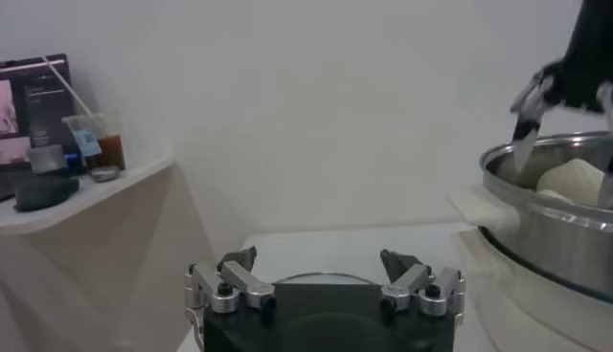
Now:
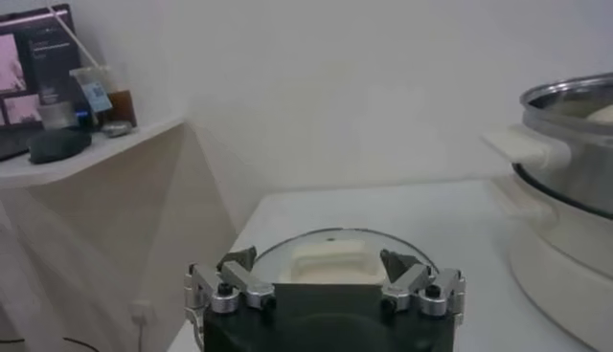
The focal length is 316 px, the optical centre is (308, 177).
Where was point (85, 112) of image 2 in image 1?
[75, 154]
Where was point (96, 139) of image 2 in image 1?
[83, 183]
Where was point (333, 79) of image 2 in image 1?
[316, 127]
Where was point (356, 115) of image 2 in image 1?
[338, 160]
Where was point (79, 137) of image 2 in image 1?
[67, 184]
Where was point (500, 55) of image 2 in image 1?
[470, 107]
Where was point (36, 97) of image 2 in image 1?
[27, 139]
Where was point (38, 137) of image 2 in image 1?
[26, 184]
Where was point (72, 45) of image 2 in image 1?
[66, 92]
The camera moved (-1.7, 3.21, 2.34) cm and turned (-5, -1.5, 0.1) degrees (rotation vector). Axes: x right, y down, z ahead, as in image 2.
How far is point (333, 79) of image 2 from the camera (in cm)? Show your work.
Match in image 1: (316, 127)
Lens distortion: small
Without the rotation = (316, 127) rotated by (5, 1.5, -0.1) degrees = (324, 98)
Shift in y = 98 − 79 = 19 px
Pixels from centre = 98 − 177 = -79 px
Depth = (focal length × move down − pixels from centre × move ahead) / shift = (316 × 3.21 − (-79) × 2.34) / 19 = (1014.36 − (-184.86)) / 19 = 1199.22 / 19 = 63.1 cm
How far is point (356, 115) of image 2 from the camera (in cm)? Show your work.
Match in image 1: (338, 160)
Lens distortion: small
Without the rotation = (338, 160) rotated by (5, 1.5, -0.1) degrees = (347, 132)
Shift in y = 132 − 115 = 17 px
Pixels from centre = 132 − 177 = -45 px
Depth = (focal length × move down − pixels from centre × move ahead) / shift = (316 × 3.21 − (-45) × 2.34) / 17 = (1014.36 − (-105.3)) / 17 = 1119.66 / 17 = 65.9 cm
